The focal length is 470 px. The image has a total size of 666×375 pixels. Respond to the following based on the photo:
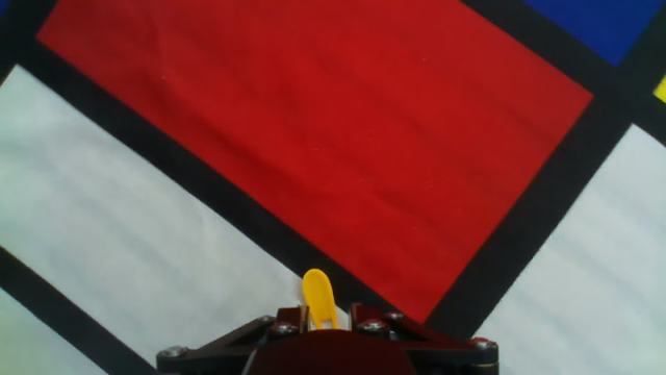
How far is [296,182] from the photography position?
0.280 metres

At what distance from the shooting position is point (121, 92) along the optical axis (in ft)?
0.942

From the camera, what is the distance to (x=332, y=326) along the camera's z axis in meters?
0.277

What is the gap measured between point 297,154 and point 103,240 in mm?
128

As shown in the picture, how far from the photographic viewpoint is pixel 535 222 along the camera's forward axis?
272 mm

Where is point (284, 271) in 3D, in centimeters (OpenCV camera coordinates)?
(-3.1, 5.2, 27.9)

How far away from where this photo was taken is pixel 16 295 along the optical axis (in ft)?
0.943

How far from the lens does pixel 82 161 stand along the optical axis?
28.7cm

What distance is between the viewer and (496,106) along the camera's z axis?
0.274 metres

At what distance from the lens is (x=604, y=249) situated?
269 millimetres

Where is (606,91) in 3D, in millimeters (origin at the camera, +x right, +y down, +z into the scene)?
(155, -53, 271)

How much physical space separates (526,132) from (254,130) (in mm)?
159

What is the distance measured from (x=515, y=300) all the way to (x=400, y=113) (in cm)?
12.7

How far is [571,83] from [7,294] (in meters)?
0.359

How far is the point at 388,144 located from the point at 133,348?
195mm

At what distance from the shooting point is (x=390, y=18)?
27.9 centimetres

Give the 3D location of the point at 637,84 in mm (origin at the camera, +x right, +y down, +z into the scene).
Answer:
(172, -56, 270)

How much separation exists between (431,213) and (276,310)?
0.108 metres
